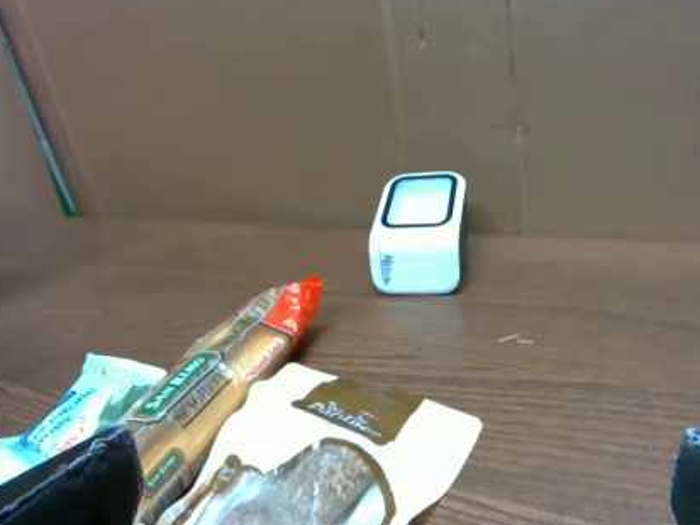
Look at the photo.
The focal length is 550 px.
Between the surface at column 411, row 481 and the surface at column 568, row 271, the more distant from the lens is the surface at column 568, row 271.
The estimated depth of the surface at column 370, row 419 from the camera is 35 centimeters.
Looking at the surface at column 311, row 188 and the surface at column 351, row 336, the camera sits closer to the surface at column 351, row 336.
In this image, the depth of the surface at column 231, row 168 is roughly 83 centimeters.
